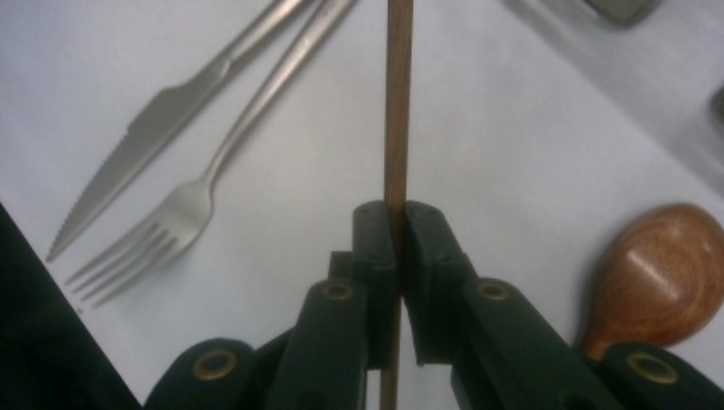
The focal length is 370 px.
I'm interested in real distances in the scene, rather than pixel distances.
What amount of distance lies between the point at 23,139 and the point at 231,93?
0.361 ft

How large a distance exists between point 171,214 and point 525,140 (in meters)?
0.158

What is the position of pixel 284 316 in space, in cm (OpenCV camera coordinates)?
(-3.3, 4.8, 16.0)

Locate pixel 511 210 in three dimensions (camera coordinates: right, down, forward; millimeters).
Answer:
(62, 2, 154)

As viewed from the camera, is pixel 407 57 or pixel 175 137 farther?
pixel 175 137

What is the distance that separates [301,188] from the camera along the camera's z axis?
0.540 feet

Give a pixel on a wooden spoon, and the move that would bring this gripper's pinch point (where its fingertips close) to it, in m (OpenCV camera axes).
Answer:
(658,275), offset (0.098, 0.019, 0.021)

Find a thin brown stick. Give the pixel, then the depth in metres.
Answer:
[397, 94], 0.090 metres

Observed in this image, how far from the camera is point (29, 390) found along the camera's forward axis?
0.558 ft

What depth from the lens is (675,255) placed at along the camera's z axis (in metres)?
0.134

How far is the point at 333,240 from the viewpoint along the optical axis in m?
0.161

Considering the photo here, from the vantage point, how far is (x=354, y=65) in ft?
0.551

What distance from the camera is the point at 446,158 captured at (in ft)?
0.523

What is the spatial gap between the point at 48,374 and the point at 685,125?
0.298 meters

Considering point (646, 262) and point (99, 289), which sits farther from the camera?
point (99, 289)

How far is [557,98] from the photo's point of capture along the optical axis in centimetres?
15.7

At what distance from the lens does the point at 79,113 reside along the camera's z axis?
181 mm

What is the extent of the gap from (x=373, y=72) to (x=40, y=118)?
167 millimetres

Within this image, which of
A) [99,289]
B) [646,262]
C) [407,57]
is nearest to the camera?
[407,57]
